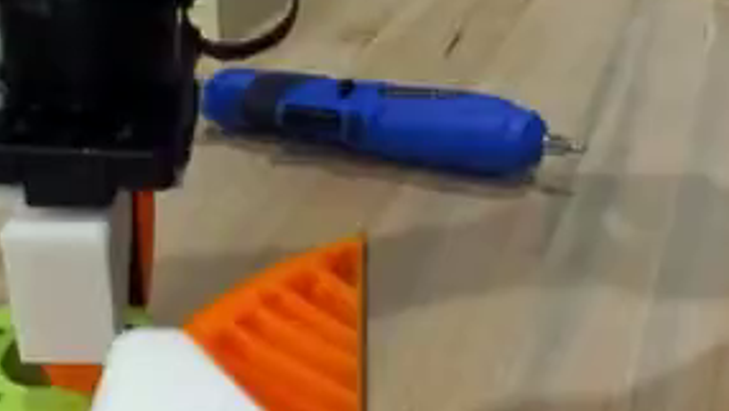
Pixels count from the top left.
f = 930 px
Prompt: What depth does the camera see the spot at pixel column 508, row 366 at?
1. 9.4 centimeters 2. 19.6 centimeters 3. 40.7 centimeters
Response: 3

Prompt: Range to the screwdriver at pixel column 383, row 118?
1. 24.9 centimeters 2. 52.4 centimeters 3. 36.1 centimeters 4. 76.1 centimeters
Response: 2

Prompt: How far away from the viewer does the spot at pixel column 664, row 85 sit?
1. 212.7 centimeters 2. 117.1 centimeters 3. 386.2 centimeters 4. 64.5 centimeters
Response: 4

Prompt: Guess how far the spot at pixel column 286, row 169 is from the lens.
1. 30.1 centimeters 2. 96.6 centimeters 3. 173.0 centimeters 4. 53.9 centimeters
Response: 4

